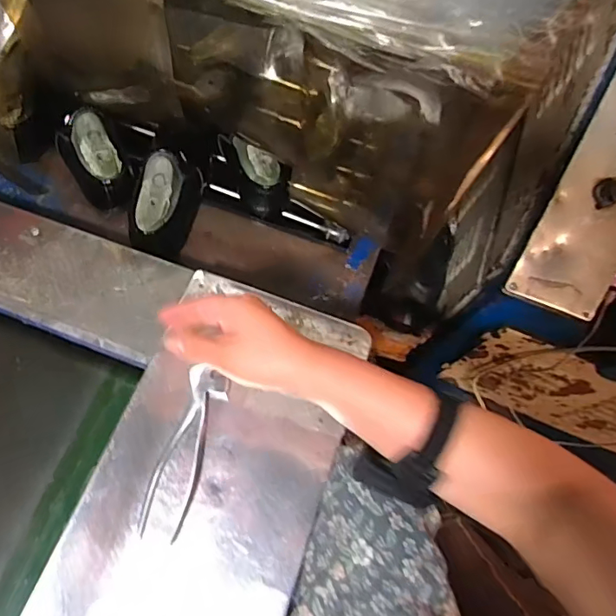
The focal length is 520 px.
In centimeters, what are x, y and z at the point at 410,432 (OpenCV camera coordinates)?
(7.6, 9.5, 41.4)

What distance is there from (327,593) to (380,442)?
0.501ft

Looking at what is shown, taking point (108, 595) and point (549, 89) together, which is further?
point (549, 89)

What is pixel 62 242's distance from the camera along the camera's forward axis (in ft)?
2.025

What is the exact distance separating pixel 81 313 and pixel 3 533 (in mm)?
240

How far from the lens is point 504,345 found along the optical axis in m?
0.941

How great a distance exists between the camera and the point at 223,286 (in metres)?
0.609

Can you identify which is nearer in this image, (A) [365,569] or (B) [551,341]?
(A) [365,569]

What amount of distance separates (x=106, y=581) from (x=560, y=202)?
2.455ft

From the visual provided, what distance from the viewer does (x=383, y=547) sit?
0.472m

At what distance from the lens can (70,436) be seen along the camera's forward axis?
0.534 m

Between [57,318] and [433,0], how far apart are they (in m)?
0.487

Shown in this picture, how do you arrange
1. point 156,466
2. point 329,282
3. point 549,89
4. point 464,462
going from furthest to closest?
1. point 549,89
2. point 329,282
3. point 156,466
4. point 464,462

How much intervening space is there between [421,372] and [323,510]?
0.720m

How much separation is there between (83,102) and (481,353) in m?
0.790

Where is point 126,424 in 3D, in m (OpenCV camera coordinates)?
(-0.192, 0.122, 0.523)

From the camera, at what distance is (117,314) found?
58.2 centimetres

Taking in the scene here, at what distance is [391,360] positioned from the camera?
1220mm

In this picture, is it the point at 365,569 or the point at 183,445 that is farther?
the point at 183,445

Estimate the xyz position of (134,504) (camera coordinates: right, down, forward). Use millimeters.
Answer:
(-174, 195, 502)

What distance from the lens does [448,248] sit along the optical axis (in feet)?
3.709

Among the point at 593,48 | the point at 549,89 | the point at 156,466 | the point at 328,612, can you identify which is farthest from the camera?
the point at 549,89

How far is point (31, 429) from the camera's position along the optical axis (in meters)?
0.529
